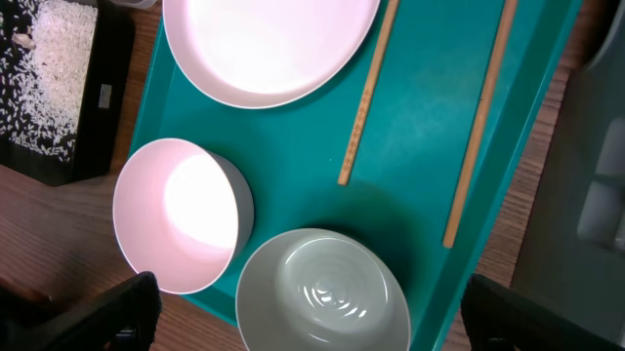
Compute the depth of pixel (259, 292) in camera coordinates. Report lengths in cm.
Pixel (259, 292) sits about 23.9cm away.

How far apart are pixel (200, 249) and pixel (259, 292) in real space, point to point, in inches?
I get 3.1in.

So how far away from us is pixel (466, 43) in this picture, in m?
Approximately 0.215m.

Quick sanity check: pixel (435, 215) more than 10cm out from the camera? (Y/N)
Y

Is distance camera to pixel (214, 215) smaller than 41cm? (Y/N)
Y

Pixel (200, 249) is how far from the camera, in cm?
Around 28.4cm.

